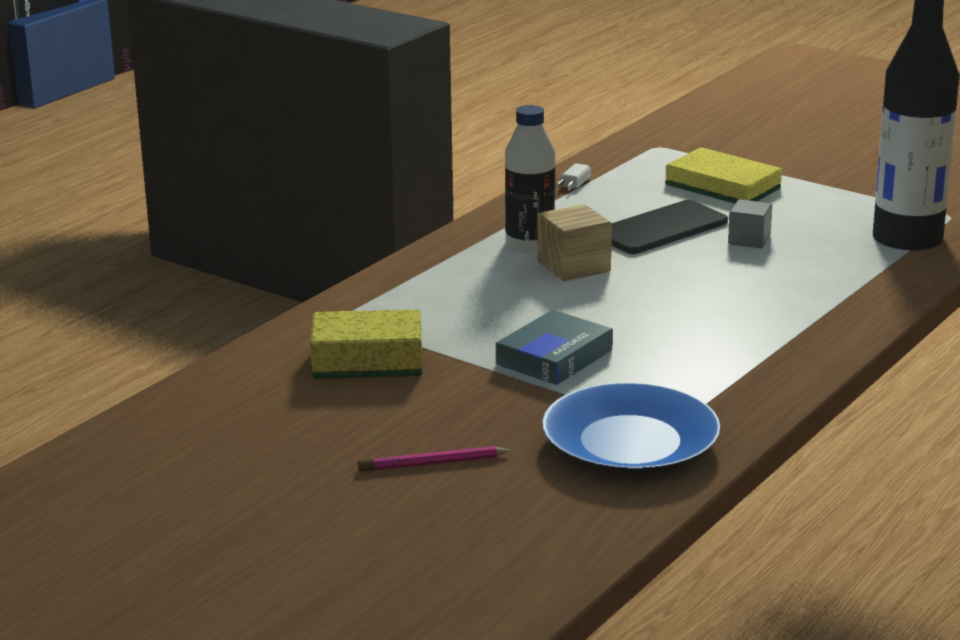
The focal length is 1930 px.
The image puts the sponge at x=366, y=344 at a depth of 1.80 meters.
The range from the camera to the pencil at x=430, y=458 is 1.66 meters.
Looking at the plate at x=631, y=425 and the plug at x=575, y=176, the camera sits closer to the plate.
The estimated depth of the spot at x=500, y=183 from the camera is 4.01 meters.
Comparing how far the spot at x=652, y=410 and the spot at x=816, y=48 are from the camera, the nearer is the spot at x=652, y=410.
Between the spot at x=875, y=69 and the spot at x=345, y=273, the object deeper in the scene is the spot at x=345, y=273.
